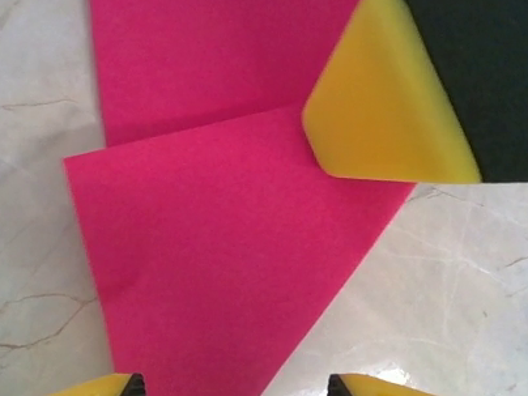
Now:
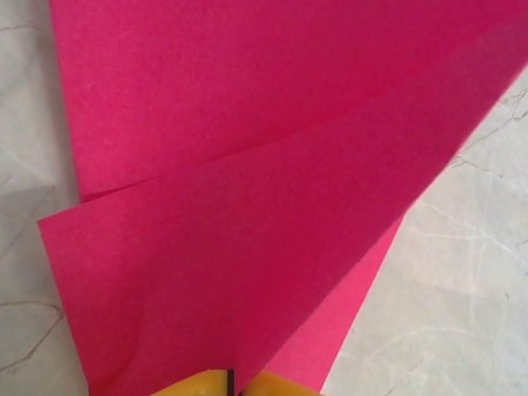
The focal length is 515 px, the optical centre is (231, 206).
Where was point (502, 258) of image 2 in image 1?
[480, 279]
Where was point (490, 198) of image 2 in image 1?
[469, 225]
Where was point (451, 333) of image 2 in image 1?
[422, 344]
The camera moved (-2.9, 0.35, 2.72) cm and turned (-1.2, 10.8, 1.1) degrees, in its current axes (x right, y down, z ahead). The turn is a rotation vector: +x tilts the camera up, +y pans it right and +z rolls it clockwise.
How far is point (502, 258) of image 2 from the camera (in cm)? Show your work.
In image 1: (480, 279)
Lens distortion: small
With the camera's turn undone = (480, 279) rotated by (1.2, -10.8, -1.1) degrees = (370, 260)
Disparity in x = 370 - 502 = -132 px
Pixels from centre = 370 - 231 = 139 px
Depth = (focal length * move right - pixels from centre * move ahead) / disparity = (515 * (-2.9) - 139 * 2.72) / (-132) = (-1493.5 - 378.08) / (-132) = -1871.58 / (-132) = 14.2 cm
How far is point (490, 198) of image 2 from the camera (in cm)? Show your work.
In image 1: (469, 225)
Lens distortion: small
With the camera's turn undone = (469, 225) rotated by (1.2, -10.8, -1.1) degrees = (360, 210)
Disparity in x = 360 - 490 = -130 px
Pixels from centre = 360 - 231 = 129 px
Depth = (focal length * move right - pixels from centre * move ahead) / disparity = (515 * (-2.9) - 129 * 2.72) / (-130) = (-1493.5 - 350.88) / (-130) = -1844.38 / (-130) = 14.2 cm
